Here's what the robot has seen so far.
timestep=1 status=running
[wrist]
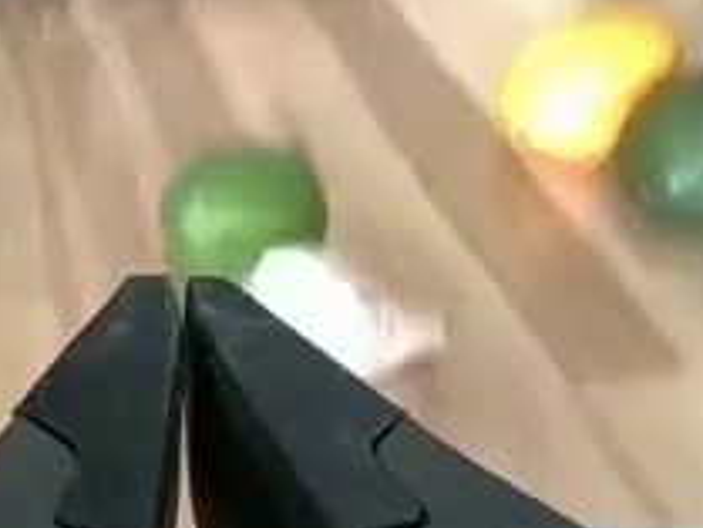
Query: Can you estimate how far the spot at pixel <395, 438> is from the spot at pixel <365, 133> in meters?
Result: 0.364
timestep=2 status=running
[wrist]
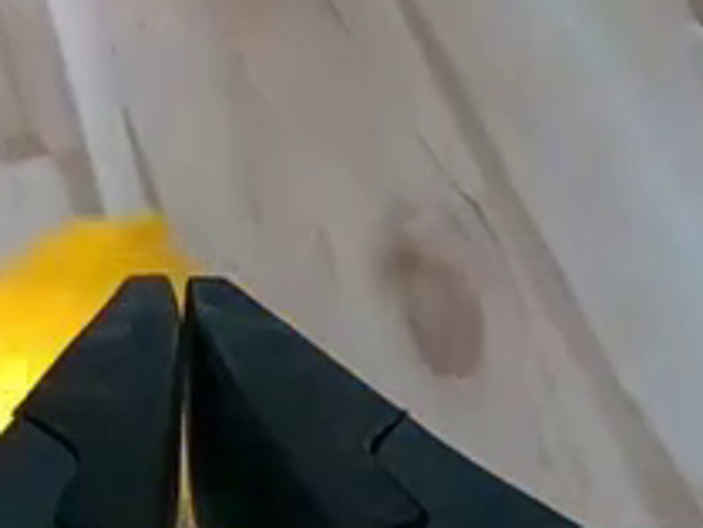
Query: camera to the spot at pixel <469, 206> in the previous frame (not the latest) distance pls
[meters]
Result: 0.407
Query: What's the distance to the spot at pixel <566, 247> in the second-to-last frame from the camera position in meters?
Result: 0.397
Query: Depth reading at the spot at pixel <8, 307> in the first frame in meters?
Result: 0.336
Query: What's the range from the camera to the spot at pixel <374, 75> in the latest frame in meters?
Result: 0.275
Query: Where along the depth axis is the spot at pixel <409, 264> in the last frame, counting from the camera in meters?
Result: 0.254
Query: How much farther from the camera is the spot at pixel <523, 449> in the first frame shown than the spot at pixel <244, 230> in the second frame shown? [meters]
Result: 0.078
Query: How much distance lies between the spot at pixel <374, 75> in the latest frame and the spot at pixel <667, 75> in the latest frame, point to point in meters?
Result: 0.073
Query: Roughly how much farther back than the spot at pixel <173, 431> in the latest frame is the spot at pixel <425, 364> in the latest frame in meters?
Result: 0.171
